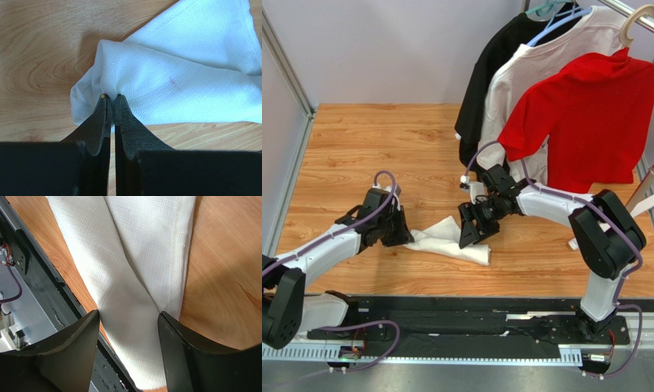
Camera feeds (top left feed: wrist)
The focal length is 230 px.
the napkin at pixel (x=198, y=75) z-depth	16.9 cm
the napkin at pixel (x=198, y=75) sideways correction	Right by 6.3 cm
